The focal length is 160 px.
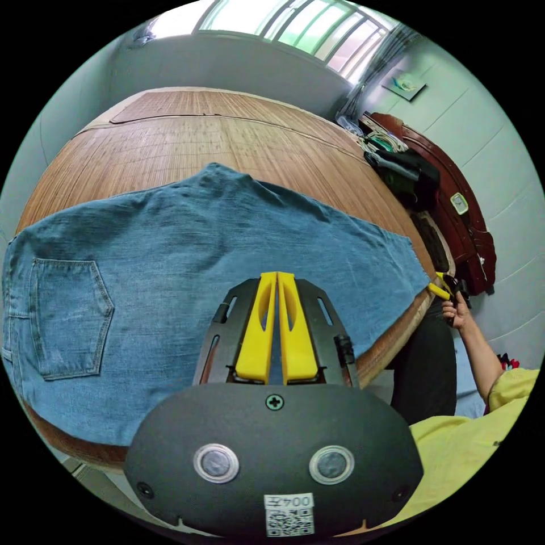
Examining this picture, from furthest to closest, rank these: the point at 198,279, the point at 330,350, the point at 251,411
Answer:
1. the point at 198,279
2. the point at 330,350
3. the point at 251,411

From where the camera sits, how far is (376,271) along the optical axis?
0.267 meters

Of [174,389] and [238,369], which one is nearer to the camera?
[238,369]

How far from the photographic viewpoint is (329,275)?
0.213 metres

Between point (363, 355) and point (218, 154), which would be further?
point (218, 154)

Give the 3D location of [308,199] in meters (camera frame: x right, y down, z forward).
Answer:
(0.058, -0.133, 0.251)

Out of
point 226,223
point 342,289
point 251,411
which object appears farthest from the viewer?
point 342,289

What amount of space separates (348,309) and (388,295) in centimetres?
12.4

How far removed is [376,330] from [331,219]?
19.5 centimetres

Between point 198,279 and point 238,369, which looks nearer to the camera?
point 238,369

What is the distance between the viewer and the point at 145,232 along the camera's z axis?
13.8 centimetres

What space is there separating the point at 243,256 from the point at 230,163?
0.656ft

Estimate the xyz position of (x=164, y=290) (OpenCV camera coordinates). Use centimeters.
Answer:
(-10.1, 1.2, 12.7)

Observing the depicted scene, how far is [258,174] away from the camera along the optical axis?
25.3 cm

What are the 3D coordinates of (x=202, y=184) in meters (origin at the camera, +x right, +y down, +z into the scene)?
(-0.096, -0.126, 0.182)

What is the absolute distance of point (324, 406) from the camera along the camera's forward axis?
4.3cm

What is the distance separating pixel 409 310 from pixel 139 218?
1.691ft

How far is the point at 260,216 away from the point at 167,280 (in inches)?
5.41

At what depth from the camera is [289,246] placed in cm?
20.3

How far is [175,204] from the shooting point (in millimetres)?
157

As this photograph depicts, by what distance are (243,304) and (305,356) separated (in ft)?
0.149

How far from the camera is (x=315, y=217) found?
25.0 centimetres

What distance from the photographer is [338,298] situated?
20.4 centimetres
